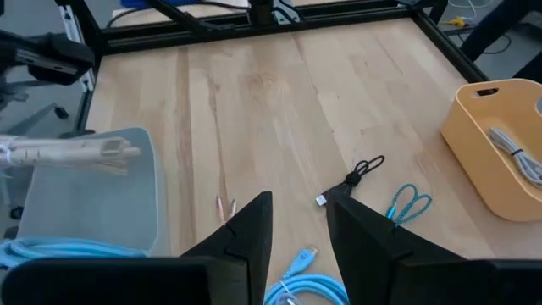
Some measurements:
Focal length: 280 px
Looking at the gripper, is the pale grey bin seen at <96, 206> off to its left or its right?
Left.
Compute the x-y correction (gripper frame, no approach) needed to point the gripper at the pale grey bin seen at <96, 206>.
Left: 26.5 cm, then down: 15.3 cm.
